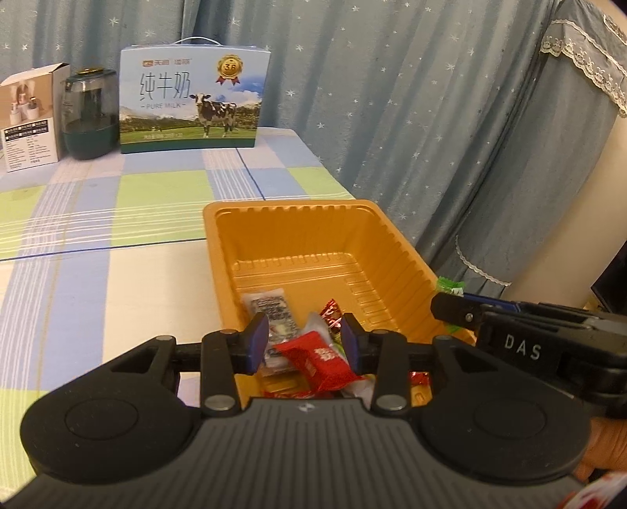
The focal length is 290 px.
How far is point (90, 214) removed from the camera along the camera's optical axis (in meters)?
0.325

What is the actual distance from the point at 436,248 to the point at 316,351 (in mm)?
1366

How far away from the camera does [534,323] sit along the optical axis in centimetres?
9.6

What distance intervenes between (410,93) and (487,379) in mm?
1057

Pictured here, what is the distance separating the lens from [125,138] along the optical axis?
0.441m

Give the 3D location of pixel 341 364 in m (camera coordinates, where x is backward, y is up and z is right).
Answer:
(-0.209, -0.088, 0.027)

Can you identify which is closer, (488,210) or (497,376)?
(497,376)

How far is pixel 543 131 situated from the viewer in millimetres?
739

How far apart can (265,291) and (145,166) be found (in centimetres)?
32.7

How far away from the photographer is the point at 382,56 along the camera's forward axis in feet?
2.420

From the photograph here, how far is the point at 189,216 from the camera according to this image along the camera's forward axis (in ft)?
1.213

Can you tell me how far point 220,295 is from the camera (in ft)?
0.704

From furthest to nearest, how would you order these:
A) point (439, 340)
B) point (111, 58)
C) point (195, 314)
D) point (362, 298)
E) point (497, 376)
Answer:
point (111, 58)
point (362, 298)
point (195, 314)
point (439, 340)
point (497, 376)

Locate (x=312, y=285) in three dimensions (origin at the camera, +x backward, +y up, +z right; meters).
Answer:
(-0.333, -0.042, 0.008)

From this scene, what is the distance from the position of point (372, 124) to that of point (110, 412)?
1037 millimetres

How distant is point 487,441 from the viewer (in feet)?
0.135

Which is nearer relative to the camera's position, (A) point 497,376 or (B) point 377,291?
(A) point 497,376

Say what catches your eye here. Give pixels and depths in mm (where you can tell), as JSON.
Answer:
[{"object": "silver packet", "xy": [270, 307]}, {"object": "blue milk carton", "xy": [194, 102], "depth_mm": 461}, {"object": "red packet", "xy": [321, 364], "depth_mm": 204}, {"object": "orange plastic tray", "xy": [290, 206], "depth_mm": 326}, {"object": "white box", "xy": [29, 118]}, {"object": "dark green jar", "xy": [91, 114], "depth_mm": 383}]
